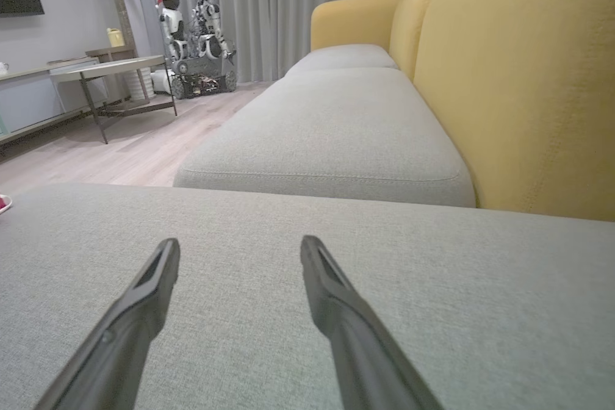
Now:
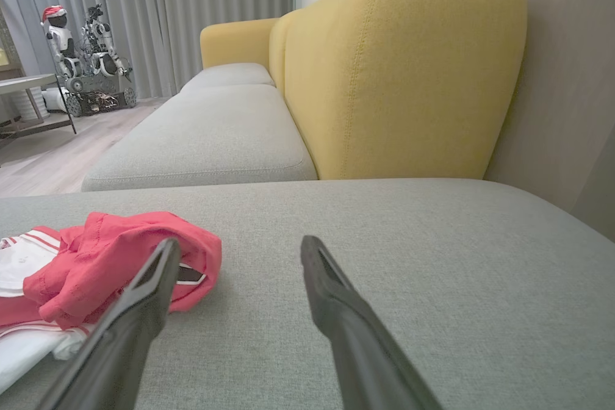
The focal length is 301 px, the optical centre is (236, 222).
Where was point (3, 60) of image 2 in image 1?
[119, 41]
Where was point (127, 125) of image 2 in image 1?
[225, 110]
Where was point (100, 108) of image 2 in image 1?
[201, 91]
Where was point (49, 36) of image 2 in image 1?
[162, 18]
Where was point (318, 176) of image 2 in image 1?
[478, 199]
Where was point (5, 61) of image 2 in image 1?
[121, 43]
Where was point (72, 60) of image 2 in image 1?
[180, 43]
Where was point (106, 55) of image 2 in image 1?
[212, 37]
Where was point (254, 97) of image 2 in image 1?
[378, 83]
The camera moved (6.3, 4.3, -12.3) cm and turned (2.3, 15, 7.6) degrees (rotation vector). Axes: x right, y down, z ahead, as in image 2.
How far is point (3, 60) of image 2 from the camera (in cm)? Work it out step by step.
Match in image 1: (119, 41)
Lens distortion: too large to triangulate
Depth ≈ 261.4 cm
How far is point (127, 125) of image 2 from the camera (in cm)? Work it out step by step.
Match in image 1: (225, 110)
Lens distortion: small
Without the rotation = (225, 110) rotated by (-2.3, -15, -7.6) degrees = (130, 126)
Parallax in x = 130 - 127 = 3 px, too small to triangulate
Depth ≈ 256.4 cm
